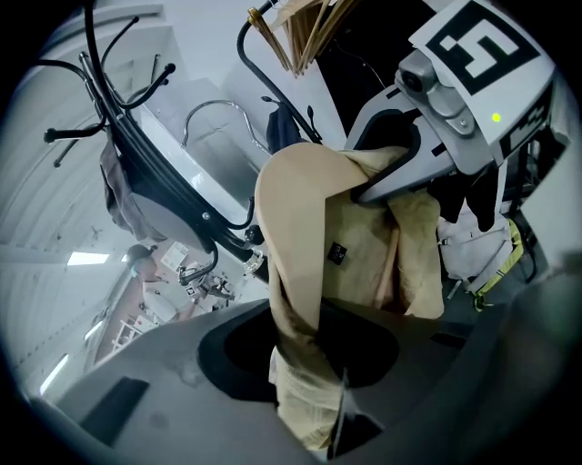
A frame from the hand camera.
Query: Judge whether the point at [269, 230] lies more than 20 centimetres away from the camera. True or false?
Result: False
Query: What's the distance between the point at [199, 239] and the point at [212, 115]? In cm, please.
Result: ~59 centimetres
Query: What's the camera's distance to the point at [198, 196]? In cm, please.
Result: 20 centimetres, roughly.
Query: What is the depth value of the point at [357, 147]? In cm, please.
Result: About 12 centimetres.
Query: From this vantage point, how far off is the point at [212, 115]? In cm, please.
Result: Around 42 centimetres.
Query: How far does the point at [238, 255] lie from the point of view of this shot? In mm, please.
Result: 242 millimetres or so.
